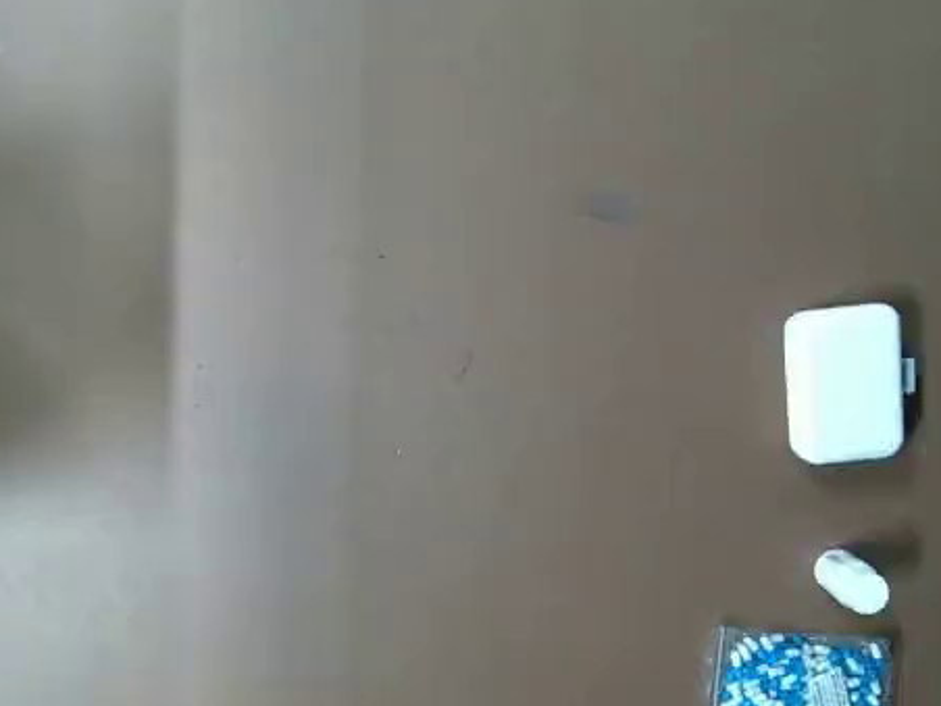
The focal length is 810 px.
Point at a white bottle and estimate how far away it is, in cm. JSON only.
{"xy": [842, 575], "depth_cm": 57.7}
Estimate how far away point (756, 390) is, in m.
0.588
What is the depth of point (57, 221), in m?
0.568
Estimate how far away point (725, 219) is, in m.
0.570
